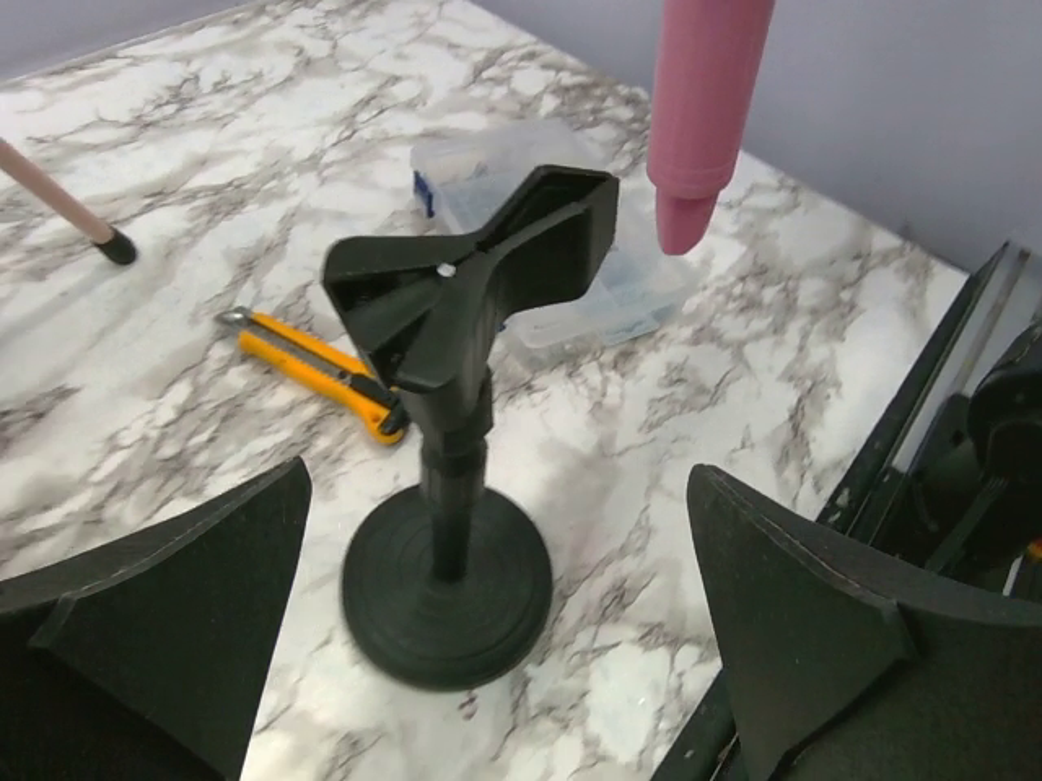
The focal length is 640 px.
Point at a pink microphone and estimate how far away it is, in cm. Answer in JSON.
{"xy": [710, 47], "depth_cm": 18.9}
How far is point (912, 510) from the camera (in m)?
0.39
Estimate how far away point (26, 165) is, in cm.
34.7
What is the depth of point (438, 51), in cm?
64.6
